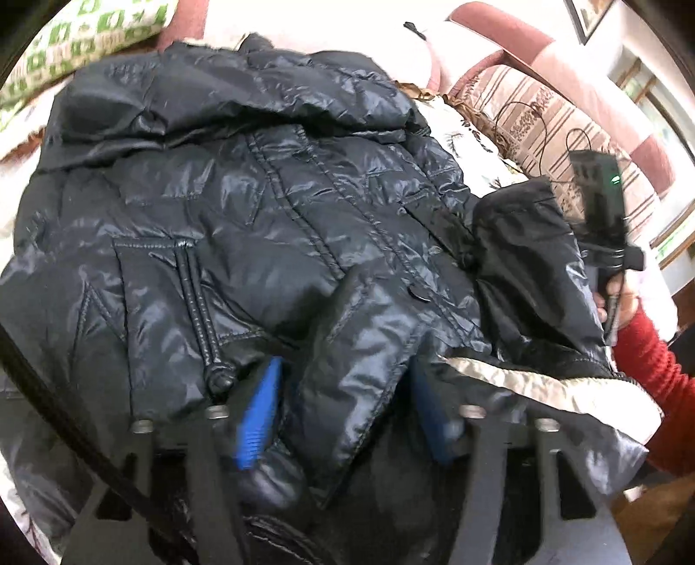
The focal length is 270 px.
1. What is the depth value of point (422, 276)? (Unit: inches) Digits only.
7.3
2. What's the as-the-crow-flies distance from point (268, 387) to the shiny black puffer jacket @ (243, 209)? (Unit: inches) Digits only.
4.6
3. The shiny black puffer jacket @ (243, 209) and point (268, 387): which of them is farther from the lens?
shiny black puffer jacket @ (243, 209)
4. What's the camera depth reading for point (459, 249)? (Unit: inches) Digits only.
9.2
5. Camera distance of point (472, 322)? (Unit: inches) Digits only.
7.2
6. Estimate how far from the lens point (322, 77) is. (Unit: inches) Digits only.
8.4
